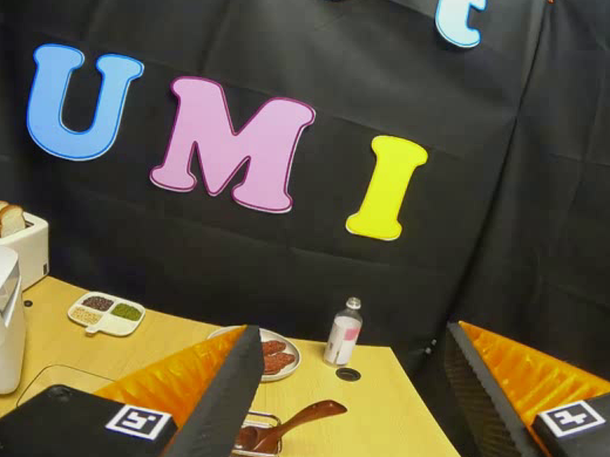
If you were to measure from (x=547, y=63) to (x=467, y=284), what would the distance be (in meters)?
0.85

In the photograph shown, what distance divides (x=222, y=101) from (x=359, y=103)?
0.35 m

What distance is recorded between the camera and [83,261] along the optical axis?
0.91 meters

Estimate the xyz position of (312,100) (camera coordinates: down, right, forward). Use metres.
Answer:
(-0.361, 0.015, 0.890)

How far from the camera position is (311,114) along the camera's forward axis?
2.946ft

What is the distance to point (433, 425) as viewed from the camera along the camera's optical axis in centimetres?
58.9

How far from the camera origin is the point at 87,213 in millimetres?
882

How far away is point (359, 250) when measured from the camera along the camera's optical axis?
1.00m

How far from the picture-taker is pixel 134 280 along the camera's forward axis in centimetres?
94.8

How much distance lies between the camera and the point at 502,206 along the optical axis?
0.99 meters

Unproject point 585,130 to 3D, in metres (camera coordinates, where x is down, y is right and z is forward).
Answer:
(-0.268, 0.759, 0.780)

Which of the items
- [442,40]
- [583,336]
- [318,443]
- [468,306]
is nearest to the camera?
[318,443]

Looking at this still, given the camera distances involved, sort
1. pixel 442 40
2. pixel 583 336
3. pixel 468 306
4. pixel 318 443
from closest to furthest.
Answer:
pixel 318 443 < pixel 583 336 < pixel 442 40 < pixel 468 306

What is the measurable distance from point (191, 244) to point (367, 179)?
493 millimetres

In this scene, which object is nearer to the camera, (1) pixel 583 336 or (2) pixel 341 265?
(1) pixel 583 336

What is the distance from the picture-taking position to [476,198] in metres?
1.02

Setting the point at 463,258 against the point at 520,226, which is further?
the point at 463,258

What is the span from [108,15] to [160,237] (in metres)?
0.67

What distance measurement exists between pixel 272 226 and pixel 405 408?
1.900 ft

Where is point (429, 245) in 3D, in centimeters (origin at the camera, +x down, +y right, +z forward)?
(6.2, 34.9, 102.6)

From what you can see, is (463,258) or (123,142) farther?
(463,258)

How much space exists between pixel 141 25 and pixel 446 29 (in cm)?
86.8

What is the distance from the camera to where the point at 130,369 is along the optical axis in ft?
2.06
